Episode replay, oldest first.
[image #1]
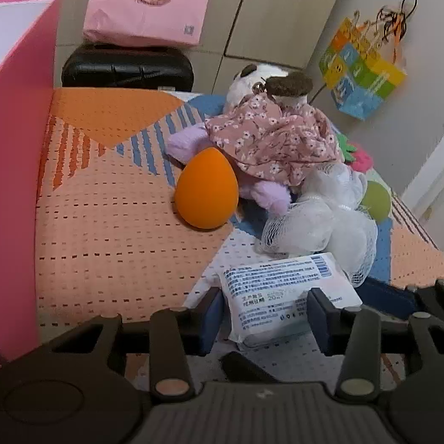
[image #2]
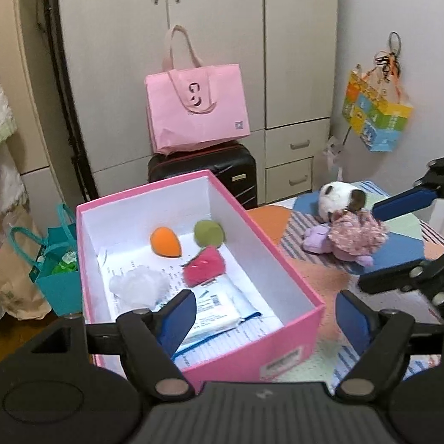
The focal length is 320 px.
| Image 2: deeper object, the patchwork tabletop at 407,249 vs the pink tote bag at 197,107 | pink tote bag |
